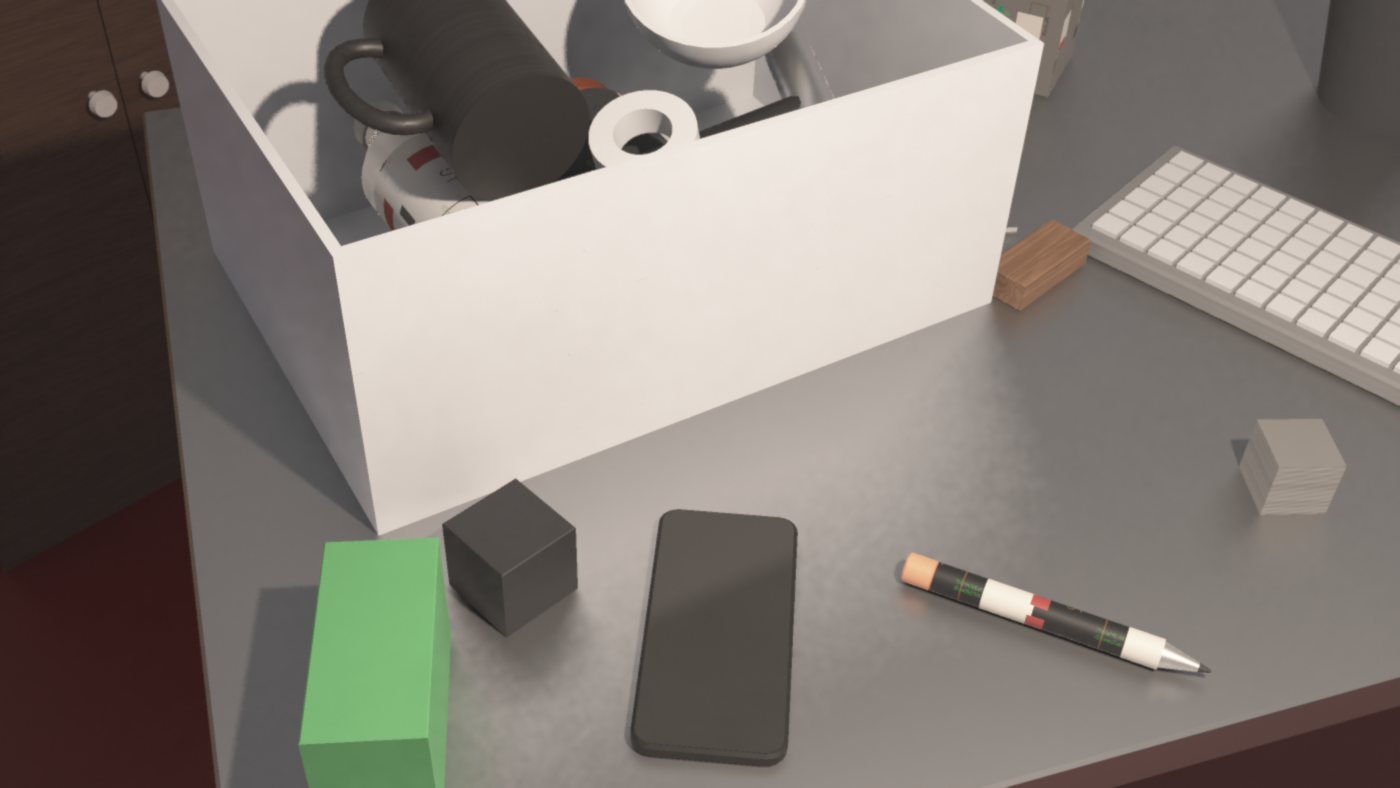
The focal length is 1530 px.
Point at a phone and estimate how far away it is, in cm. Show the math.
Location: (718, 640)
Opposite edges: (644, 631), (792, 643)
Size in pixels = √((792 - 644)² + (643 - 631)²) = 148 px
True size ≈ 6.7 cm
Depth = focal length · true size / size in pixels = 1530 · 6.7 / 148 = 69.3 cm
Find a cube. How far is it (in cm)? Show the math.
Location: (1292, 466)
Opposite edges: (1239, 467), (1346, 467)
Size in pixels = 1346 - 1239 = 107 px
True size ≈ 5.3 cm
Depth = focal length · true size / size in pixels = 1530 · 5.3 / 107 = 75.8 cm
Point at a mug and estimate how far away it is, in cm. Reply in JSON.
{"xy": [469, 91], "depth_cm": 72.0}
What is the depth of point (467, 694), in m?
0.68
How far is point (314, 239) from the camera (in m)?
0.65
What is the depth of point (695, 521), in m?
0.75
